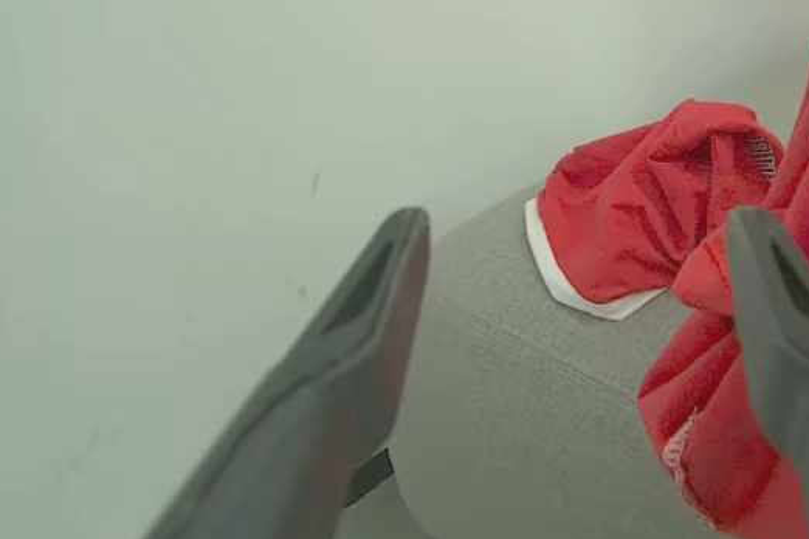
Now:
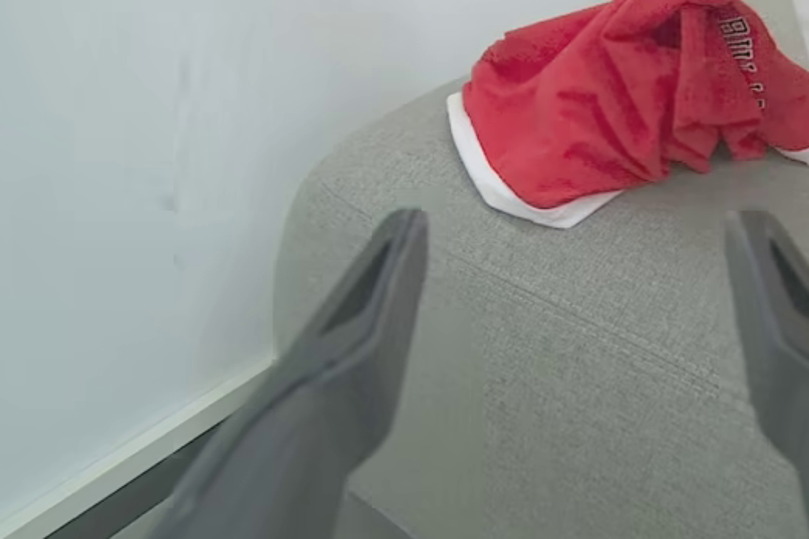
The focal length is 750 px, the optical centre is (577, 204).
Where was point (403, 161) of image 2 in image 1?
[487, 260]
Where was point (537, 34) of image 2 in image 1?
[600, 149]
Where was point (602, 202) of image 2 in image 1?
[648, 298]
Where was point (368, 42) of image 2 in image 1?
[462, 149]
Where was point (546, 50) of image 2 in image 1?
[607, 163]
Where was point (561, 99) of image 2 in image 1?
[616, 210]
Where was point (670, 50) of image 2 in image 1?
[705, 168]
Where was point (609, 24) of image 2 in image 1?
[655, 145]
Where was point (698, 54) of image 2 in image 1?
[727, 174]
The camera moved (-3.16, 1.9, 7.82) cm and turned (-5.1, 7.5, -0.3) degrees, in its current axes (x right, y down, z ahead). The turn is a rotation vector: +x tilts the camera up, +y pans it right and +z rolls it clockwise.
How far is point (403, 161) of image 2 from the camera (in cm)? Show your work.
In image 1: (487, 260)
Lens distortion: small
Without the rotation = (487, 260) rotated by (5.1, -7.5, 0.3) degrees = (385, 193)
Parallax in y = 193 − 161 = 32 px
Pixels from centre = 193 − 204 = -11 px
Depth = (focal length × move down − pixels from centre × move ahead) ÷ parallax = (750 × 1.9 − (-11) × 7.82) ÷ 32 = (1425 − (-86.02)) ÷ 32 = 1511.02 ÷ 32 = 47.2 cm
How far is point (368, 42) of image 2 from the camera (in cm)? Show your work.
In image 1: (462, 149)
Lens distortion: small
Without the rotation = (462, 149) rotated by (5.1, -7.5, 0.3) degrees = (357, 78)
Parallax in y = 78 − 42 = 36 px
Pixels from centre = 78 − 204 = -126 px
Depth = (focal length × move down − pixels from centre × move ahead) ÷ parallax = (750 × 1.9 − (-126) × 7.82) ÷ 36 = (1425 − (-985.32)) ÷ 36 = 2410.32 ÷ 36 = 67.0 cm
